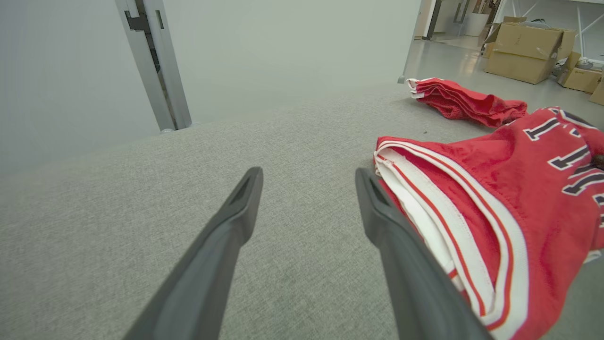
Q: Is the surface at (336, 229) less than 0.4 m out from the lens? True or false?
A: True
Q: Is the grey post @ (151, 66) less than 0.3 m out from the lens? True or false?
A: False
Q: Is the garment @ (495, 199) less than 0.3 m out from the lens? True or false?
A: True
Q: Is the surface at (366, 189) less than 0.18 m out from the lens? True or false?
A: True
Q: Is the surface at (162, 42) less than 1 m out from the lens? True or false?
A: True
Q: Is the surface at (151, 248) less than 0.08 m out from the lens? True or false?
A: False
